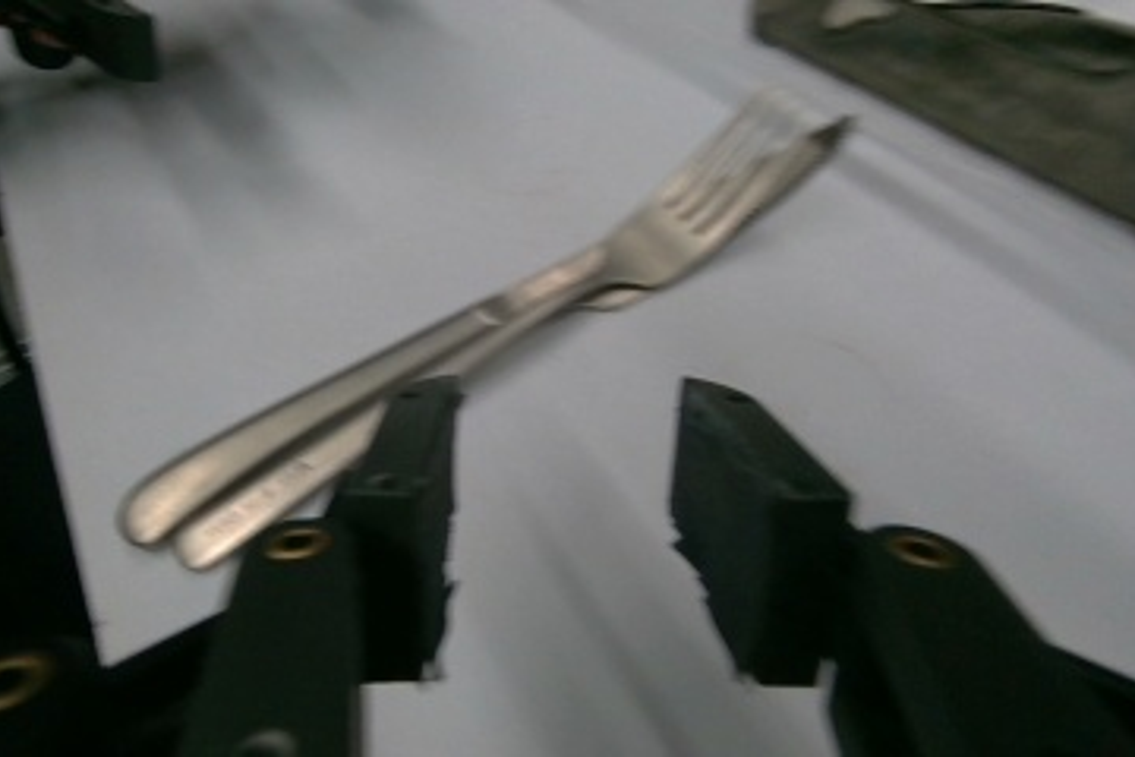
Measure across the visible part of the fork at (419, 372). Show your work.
True size: about 22.3 cm
Opposite edges: (145, 544), (819, 123)
Apparent size = sqrt((819 - 145)^2 + (544 - 123)^2) = 795 px
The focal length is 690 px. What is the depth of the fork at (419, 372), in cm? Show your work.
Depth = focal length * true size / apparent size = 690 * 22.3 / 795 = 19.4 cm
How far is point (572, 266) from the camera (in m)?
0.192
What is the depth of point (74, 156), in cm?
28.1
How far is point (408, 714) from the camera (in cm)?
13.9
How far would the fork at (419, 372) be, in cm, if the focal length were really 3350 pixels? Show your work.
Depth = focal length * true size / apparent size = 3350 * 22.3 / 795 = 94.0 cm
